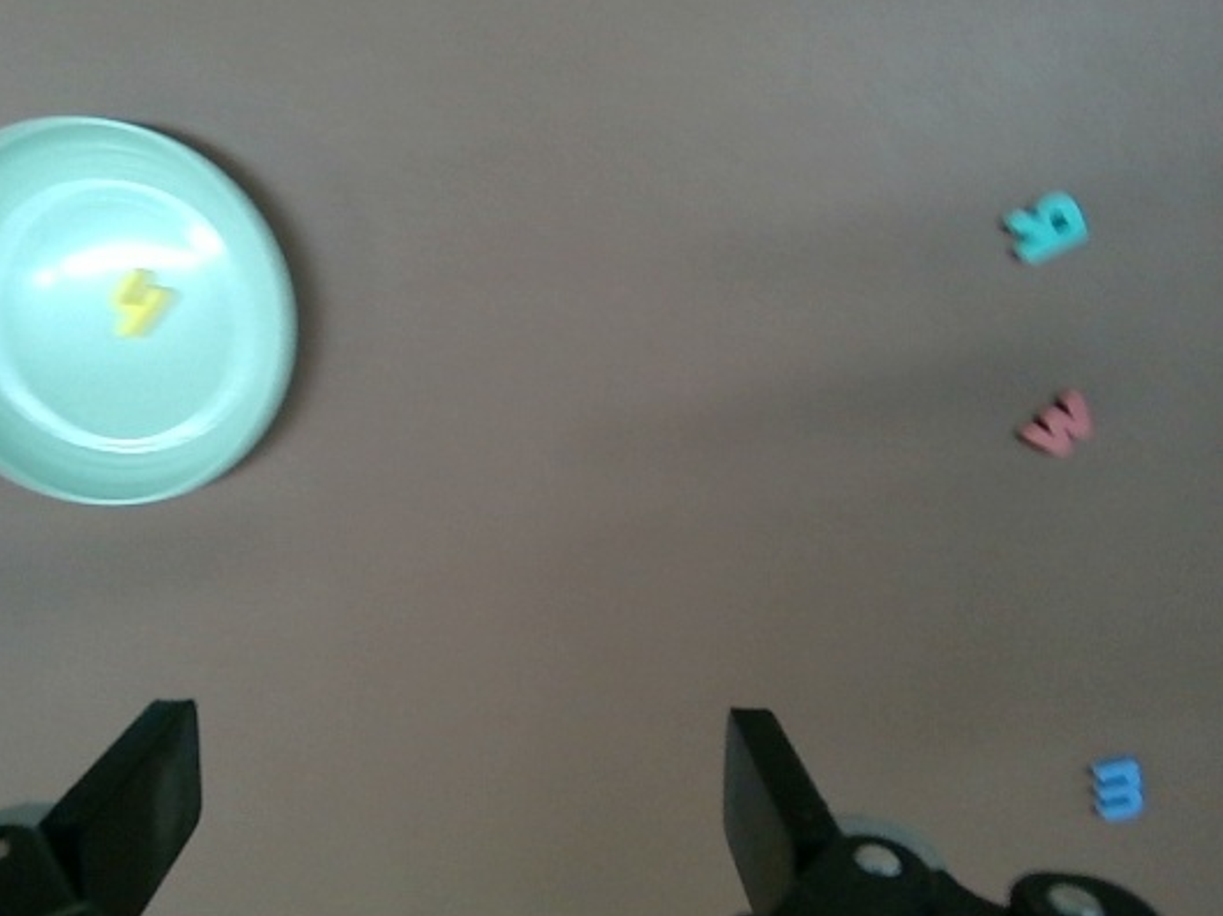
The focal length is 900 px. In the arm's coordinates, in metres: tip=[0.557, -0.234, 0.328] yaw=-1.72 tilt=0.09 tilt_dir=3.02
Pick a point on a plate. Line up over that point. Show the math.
Plate: pixel (93, 311)
Going straight down, the gripper lands at: (499, 416)
Gap right in the picture ≈ -0.215 m
Gap up in the picture ≈ 0.064 m
Picture right, in the arm's axes = (cos(yaw), sin(yaw)) = (cos(-1.72), sin(-1.72)) = (-0.149, -0.989)
Picture up, in the arm's axes = (-sin(yaw), cos(yaw)) = (0.989, -0.149)
Move = gap right × picture right + gap up × picture up = -0.215 × (-0.149, -0.989) + 0.064 × (0.989, -0.149) = (0.095, 0.203) m
Target = tip + move = (0.557, -0.234) + (0.095, 0.203) = (0.652, -0.031) m
Length of the move = √(0.095² + 0.203²) = 0.224 m
Lined up before moving (within 0.02 m)? 0.224 ≥ 0.02, so no
